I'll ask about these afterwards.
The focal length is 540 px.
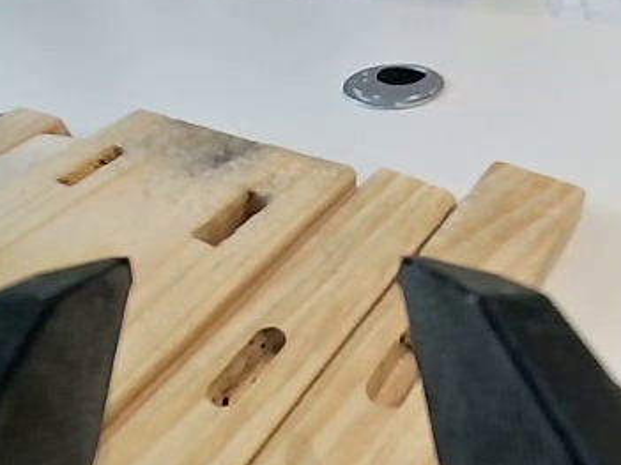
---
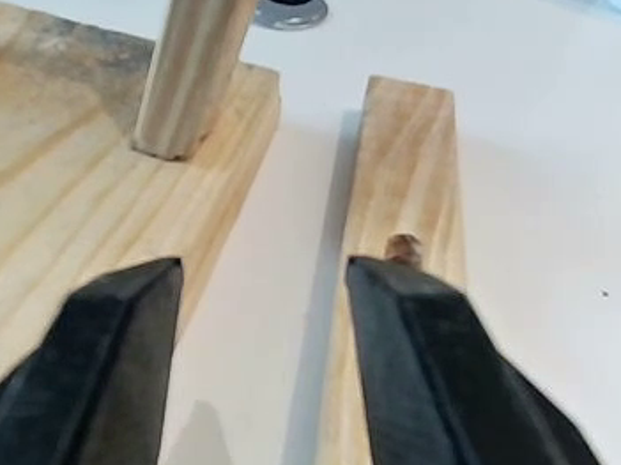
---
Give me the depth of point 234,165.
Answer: 0.171 m
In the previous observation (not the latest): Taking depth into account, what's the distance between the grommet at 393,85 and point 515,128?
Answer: 0.077 m
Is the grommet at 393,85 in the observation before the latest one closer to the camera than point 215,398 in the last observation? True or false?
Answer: false
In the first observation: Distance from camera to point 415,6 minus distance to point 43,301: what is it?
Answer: 0.379 m
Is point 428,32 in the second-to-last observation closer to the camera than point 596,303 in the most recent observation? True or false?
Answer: false
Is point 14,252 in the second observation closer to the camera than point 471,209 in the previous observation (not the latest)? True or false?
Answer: true
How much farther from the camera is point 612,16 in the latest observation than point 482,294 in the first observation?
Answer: 0.301 m
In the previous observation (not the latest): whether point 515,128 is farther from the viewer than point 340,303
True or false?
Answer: true
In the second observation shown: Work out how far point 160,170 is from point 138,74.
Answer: 0.052 m
